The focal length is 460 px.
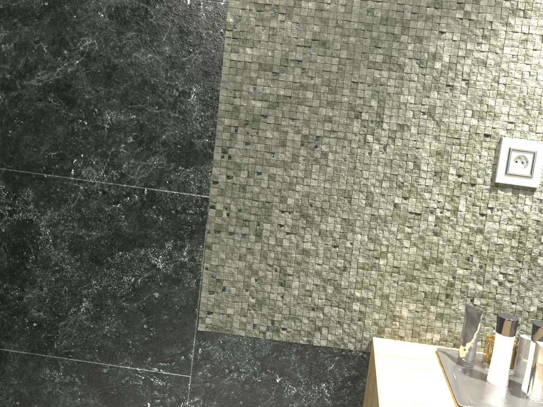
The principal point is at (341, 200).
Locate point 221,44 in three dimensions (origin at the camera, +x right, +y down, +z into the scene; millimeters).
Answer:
(-337, -441, 1311)

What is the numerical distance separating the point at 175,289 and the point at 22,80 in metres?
0.75

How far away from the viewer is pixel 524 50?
128 centimetres

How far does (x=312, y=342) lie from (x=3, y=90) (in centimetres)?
116

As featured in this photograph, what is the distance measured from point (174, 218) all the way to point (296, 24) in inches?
26.0

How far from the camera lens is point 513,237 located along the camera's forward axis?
1.33 m

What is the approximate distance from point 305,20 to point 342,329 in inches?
35.3

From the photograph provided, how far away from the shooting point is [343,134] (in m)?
1.32

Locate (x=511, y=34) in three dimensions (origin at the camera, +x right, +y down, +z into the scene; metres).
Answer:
(0.47, -0.46, 1.28)

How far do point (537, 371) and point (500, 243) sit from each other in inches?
459

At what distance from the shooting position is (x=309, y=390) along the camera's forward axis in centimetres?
139

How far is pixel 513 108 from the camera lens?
130 cm

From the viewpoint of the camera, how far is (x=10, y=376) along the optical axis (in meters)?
1.42

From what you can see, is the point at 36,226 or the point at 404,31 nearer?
the point at 404,31

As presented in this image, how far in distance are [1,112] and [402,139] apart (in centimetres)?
117

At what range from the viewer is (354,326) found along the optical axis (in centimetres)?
137

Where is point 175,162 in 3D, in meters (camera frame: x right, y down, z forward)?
(-0.48, -0.11, 1.35)

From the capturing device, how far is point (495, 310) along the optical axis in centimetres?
135

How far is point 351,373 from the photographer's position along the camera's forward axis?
1.38 meters
